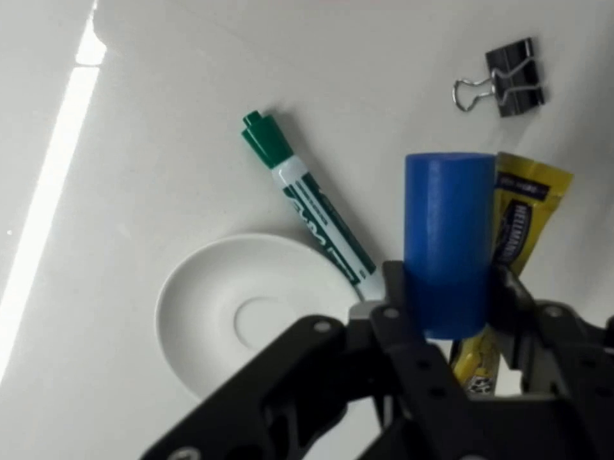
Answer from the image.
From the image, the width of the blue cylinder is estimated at 2.9 cm.
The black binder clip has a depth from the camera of 22.1 cm.
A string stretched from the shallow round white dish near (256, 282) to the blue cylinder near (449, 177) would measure 15.8 cm.
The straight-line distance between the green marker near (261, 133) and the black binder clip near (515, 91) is 12.3 cm.
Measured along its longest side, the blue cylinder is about 6.1 cm.
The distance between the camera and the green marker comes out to 23.1 cm.
